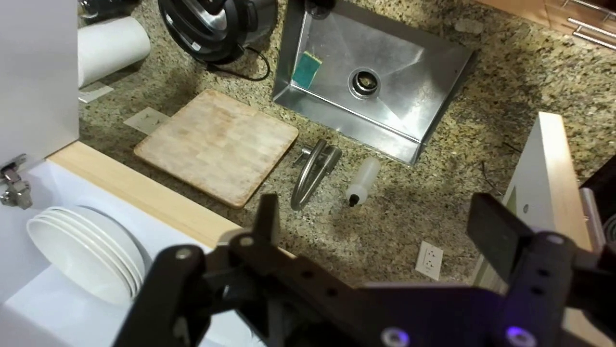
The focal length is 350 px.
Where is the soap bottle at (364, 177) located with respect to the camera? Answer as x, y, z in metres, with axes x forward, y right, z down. (1.082, 0.166, 0.010)
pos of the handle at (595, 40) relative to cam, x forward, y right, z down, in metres (0.755, 0.609, -0.287)
